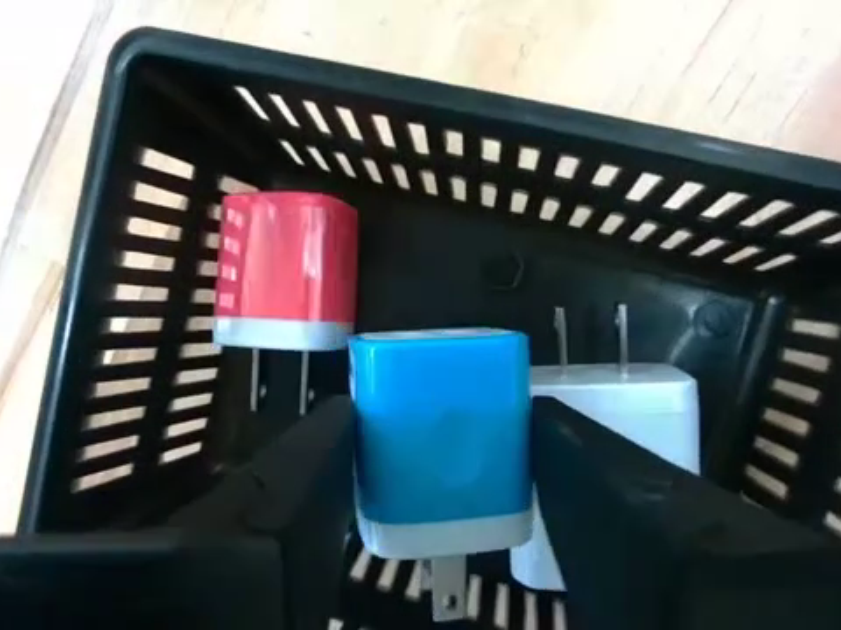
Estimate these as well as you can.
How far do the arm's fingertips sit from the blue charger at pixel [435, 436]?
0.7 in in a straight line.
